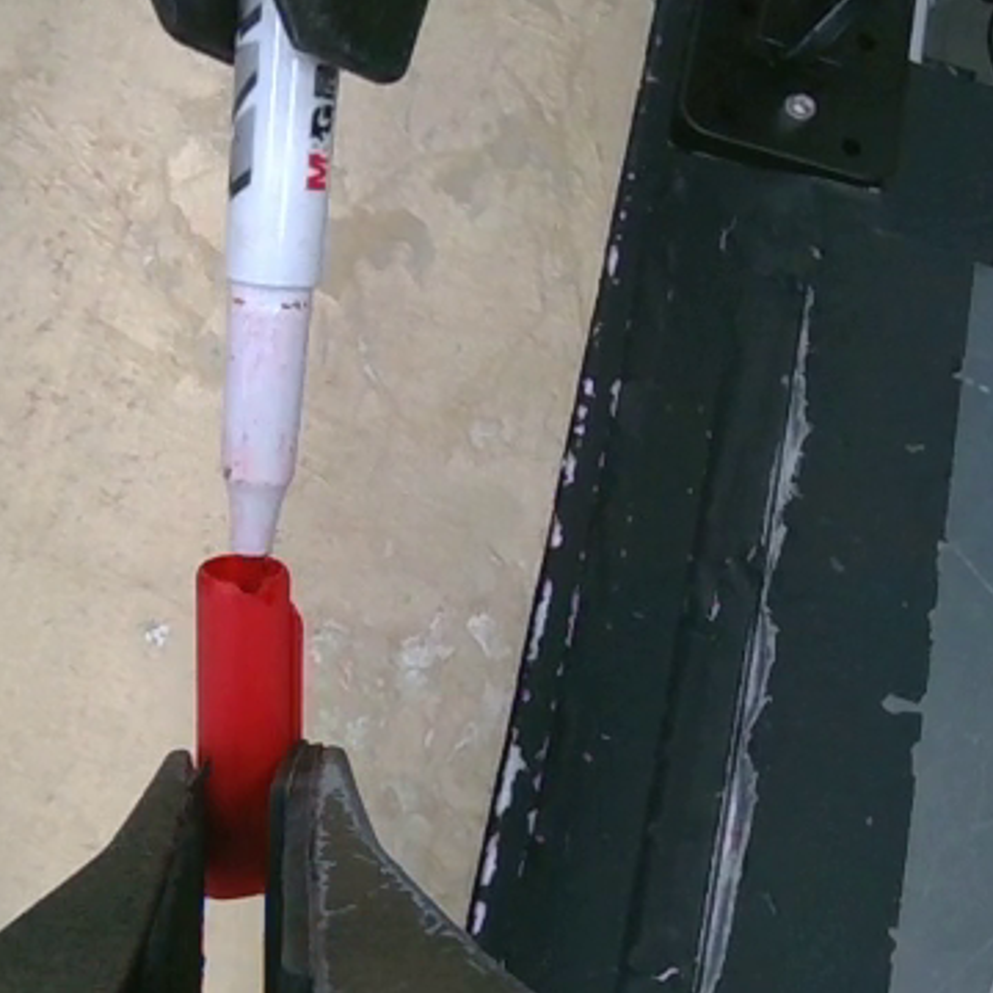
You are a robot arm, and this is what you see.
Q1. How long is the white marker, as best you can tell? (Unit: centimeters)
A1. Approx. 5.2 cm

